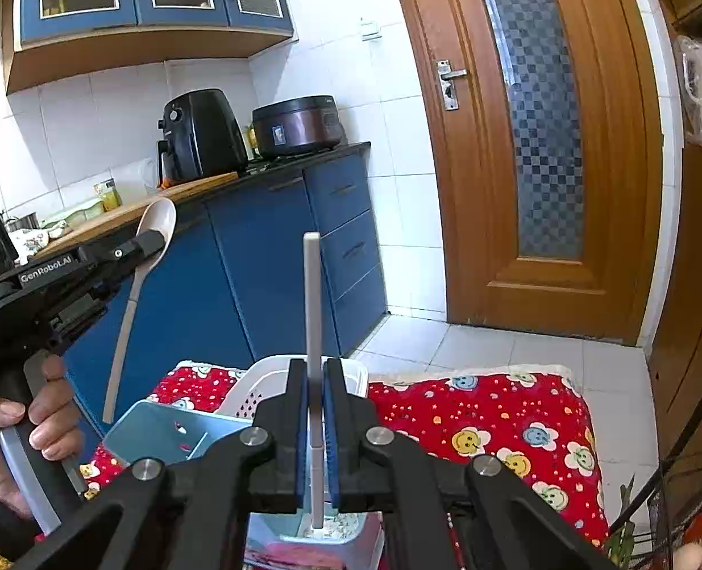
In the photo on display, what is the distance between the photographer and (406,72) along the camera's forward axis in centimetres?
109.1

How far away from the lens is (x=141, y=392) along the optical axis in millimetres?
636

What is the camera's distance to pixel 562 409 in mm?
306

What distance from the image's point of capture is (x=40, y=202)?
2.372 feet

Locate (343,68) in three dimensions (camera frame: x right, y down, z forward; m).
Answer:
(-0.010, -0.853, 1.188)

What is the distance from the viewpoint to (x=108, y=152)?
902 mm

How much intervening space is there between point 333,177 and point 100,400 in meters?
0.983

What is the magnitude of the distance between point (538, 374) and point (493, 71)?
1.017 m

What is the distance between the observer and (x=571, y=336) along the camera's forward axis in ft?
3.916

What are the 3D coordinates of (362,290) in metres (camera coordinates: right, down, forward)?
(0.049, 0.021, 1.416)

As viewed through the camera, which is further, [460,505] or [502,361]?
[502,361]

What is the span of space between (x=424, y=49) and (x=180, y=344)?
46.82 inches

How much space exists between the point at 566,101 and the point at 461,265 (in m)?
0.743

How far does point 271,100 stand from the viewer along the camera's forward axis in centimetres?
141.1

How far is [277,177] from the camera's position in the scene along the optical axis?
0.930m

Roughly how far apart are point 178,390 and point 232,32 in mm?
1179

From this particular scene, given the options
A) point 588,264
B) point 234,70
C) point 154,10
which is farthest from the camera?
point 234,70

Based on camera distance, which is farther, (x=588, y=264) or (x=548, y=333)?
(x=548, y=333)

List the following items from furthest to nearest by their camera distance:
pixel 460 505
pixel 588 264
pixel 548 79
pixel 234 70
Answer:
pixel 234 70 → pixel 588 264 → pixel 548 79 → pixel 460 505

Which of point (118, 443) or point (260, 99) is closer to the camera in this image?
point (118, 443)

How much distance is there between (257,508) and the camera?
64 millimetres

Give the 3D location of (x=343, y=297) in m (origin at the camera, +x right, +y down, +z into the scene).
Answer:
(-0.029, 0.046, 1.290)

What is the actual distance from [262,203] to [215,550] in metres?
0.924
